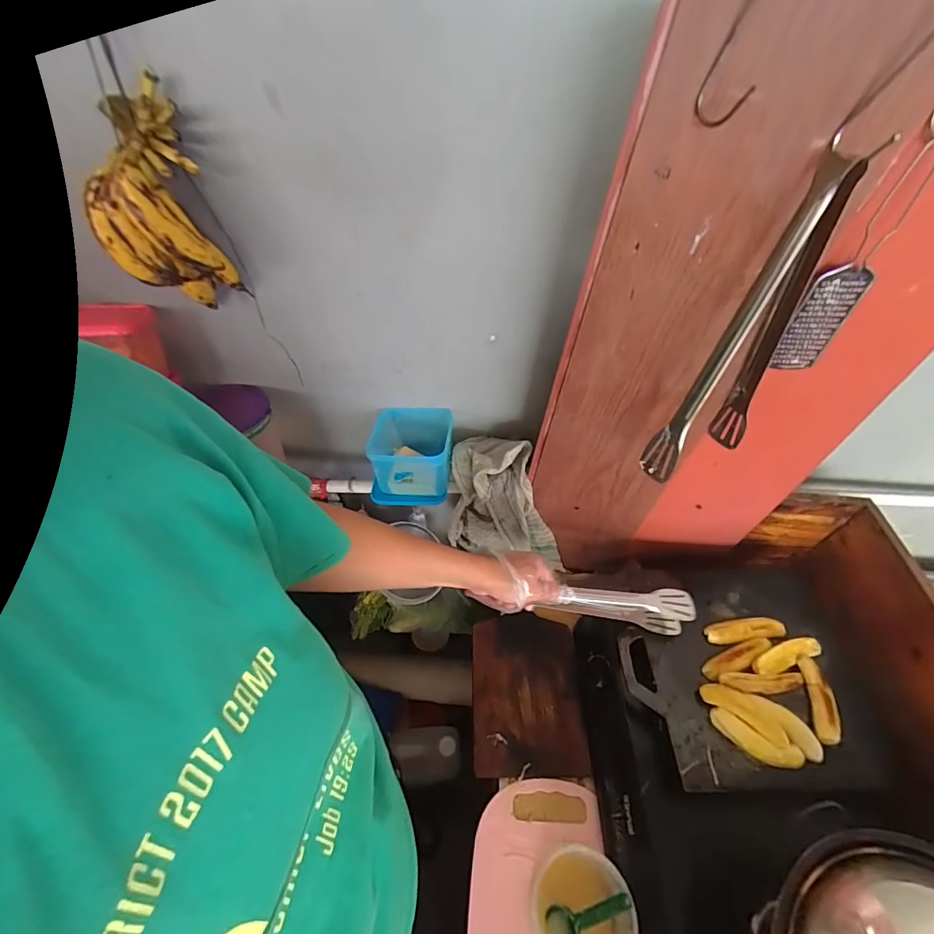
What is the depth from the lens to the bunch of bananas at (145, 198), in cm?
49.4
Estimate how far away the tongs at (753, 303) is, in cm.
42.7
